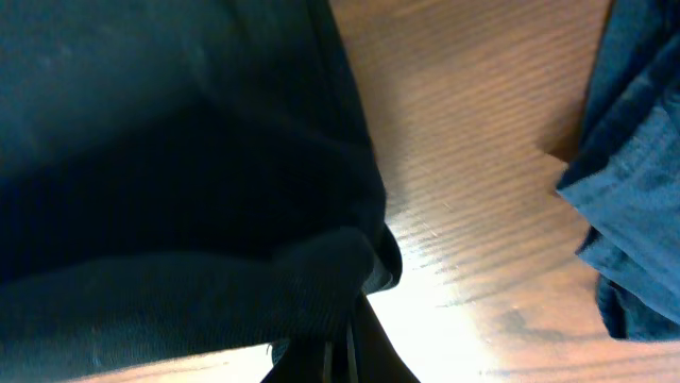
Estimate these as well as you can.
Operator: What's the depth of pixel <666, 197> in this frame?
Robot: ~5.9 inches
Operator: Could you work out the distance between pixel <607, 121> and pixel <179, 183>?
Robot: ~8.3 inches
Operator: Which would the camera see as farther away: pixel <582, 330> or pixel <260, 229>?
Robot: pixel <582, 330>
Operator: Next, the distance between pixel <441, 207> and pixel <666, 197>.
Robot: ~3.8 inches
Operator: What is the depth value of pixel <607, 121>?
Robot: ~6.3 inches
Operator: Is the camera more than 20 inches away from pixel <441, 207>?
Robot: no
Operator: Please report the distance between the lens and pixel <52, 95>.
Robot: ~6.6 inches
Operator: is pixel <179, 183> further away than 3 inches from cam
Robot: yes
